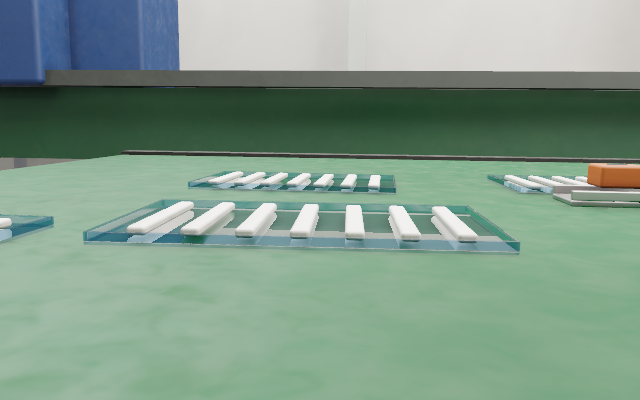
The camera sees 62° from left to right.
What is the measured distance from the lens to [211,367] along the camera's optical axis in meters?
0.213

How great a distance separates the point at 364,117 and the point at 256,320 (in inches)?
61.12

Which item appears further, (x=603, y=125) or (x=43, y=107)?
(x=43, y=107)

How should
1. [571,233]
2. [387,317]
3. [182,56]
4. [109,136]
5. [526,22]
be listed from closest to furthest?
1. [387,317]
2. [571,233]
3. [109,136]
4. [526,22]
5. [182,56]

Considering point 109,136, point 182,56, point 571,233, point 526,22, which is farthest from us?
point 182,56

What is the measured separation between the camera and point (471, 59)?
237.8 cm

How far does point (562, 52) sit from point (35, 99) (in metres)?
2.152

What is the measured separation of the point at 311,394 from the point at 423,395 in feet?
0.134

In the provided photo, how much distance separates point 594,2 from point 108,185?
228.9 cm

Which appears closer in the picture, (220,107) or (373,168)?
(373,168)

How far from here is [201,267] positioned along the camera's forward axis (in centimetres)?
35.9

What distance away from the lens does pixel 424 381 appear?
20.4 cm

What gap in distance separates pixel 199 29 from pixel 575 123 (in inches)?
65.98

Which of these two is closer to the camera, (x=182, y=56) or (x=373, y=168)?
(x=373, y=168)

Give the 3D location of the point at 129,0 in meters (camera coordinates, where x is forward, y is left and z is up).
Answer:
(1.843, 0.665, 0.696)

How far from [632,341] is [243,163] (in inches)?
42.23

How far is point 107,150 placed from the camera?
1.866 metres

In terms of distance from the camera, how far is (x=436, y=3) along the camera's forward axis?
2358 mm

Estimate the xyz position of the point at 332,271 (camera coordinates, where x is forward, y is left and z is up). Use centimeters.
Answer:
(35.3, -0.8, -4.8)

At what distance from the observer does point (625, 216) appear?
58.1 cm

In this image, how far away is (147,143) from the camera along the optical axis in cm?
184.9

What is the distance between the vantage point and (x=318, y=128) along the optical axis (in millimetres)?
1788

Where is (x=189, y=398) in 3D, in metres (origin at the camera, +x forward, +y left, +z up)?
(0.189, 0.047, -0.071)
